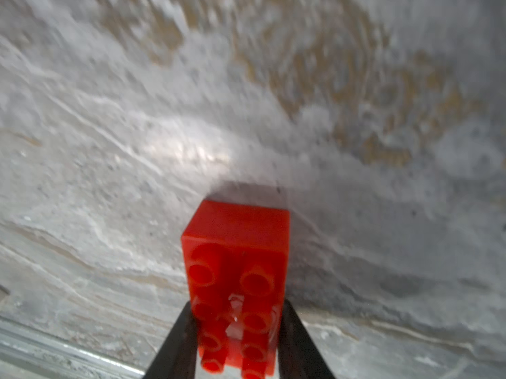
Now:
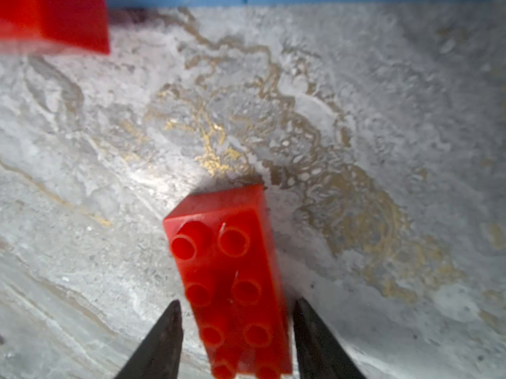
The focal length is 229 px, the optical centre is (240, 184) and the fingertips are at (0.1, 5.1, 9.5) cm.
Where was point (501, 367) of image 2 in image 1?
out of view
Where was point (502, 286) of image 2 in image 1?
out of view
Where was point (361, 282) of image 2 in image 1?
[333, 150]
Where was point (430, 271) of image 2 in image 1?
[426, 111]
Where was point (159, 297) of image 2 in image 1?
[117, 221]
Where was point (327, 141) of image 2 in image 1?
out of view
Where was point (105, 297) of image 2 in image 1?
[69, 231]
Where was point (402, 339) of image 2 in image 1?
[397, 220]
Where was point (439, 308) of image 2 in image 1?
[444, 166]
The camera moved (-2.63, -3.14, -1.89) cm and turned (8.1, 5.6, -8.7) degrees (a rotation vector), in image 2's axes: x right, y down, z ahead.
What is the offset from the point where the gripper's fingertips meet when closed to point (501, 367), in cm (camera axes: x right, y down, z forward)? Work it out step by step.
Match in image 1: out of view, so can't triangulate
Depth by eye ≈ 9.0 cm
Right of the camera ≈ 10.3 cm
Down from the camera ≈ 6.7 cm
From the fingertips = (right, down, depth) − fingertips = (10.3, 6.7, 9.0) − (0.1, 5.1, 9.5) = (10.2, 1.6, -0.5) cm
Between the fingers? no
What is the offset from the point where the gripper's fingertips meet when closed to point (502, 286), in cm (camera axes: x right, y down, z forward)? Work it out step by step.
Match in image 1: out of view, so can't triangulate
Depth by eye ≈ 8.1 cm
Right of the camera ≈ 9.3 cm
Down from the camera ≈ 3.4 cm
From the fingertips = (right, down, depth) − fingertips = (9.3, 3.4, 8.1) − (0.1, 5.1, 9.5) = (9.2, -1.7, -1.4) cm
Between the fingers? no
